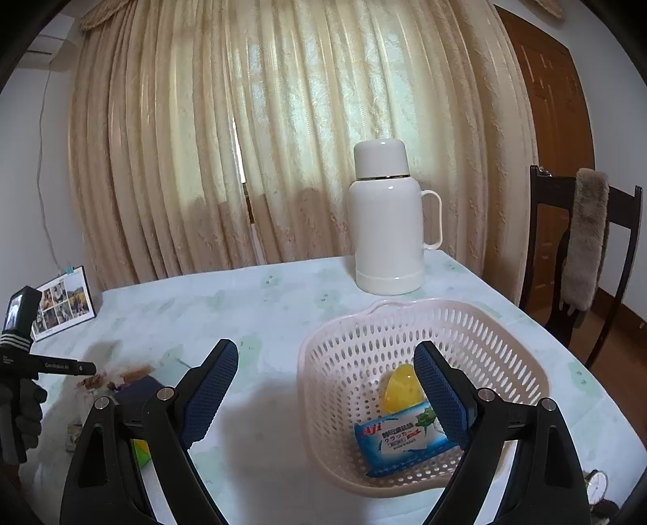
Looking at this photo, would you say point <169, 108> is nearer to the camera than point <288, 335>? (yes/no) No.
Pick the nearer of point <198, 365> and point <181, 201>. point <198, 365>
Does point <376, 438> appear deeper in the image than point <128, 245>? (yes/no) No.
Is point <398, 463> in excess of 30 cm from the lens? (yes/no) No.
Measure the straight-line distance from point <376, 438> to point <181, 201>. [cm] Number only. 106.1
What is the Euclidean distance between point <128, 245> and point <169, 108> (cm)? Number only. 65.3
